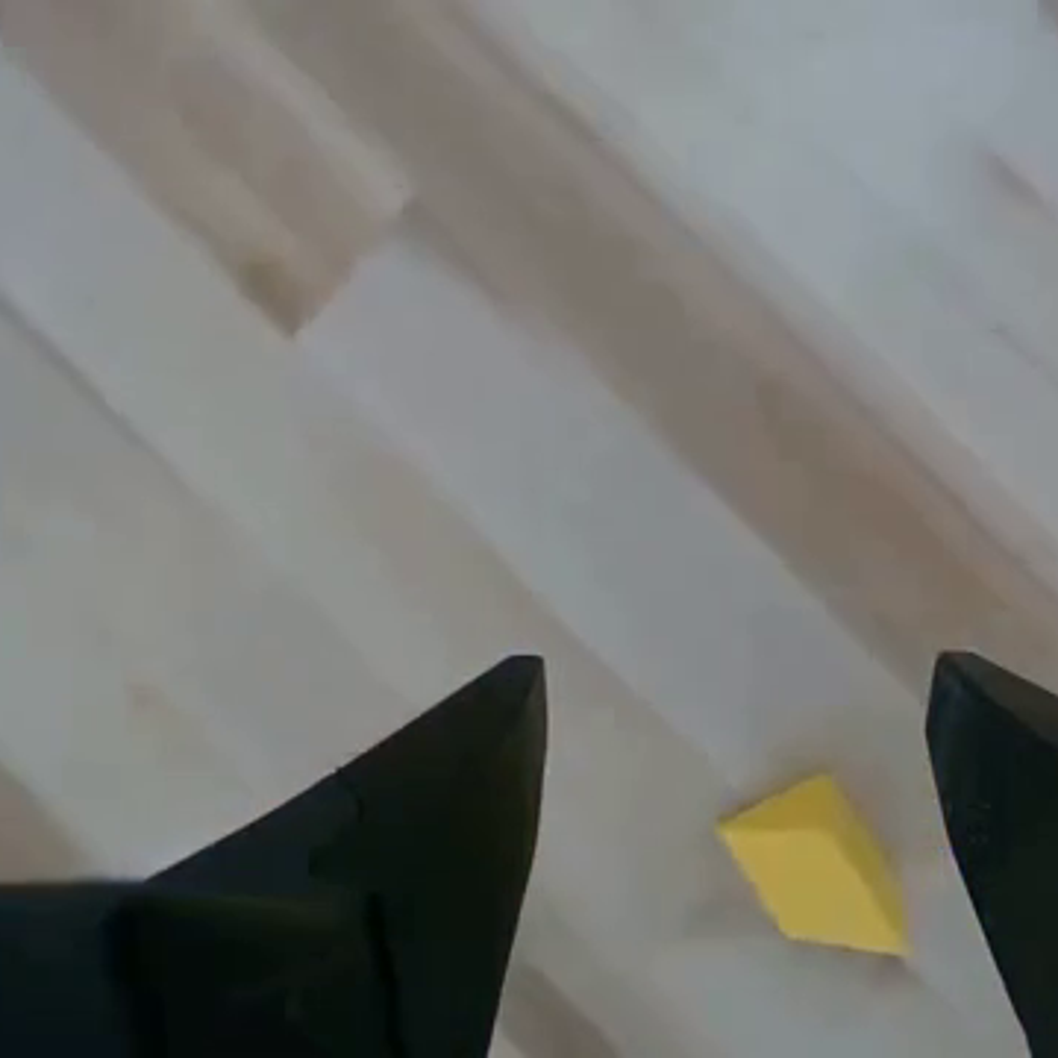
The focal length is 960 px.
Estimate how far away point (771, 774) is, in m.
0.215
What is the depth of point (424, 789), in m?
0.073
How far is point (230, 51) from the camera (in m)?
0.216
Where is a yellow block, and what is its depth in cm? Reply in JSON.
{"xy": [803, 847], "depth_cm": 20.0}
